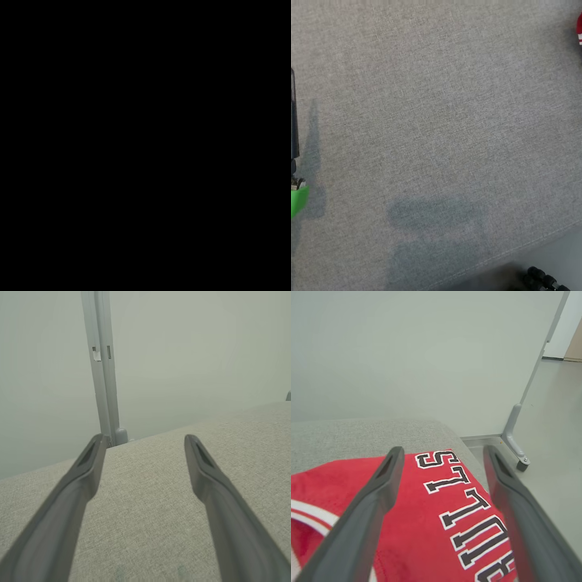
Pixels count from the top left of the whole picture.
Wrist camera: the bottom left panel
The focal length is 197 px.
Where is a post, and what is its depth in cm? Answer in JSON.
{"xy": [102, 372], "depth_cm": 56.3}
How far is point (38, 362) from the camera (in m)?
0.477
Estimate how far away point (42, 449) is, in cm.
56.5
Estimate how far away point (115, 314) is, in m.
0.523
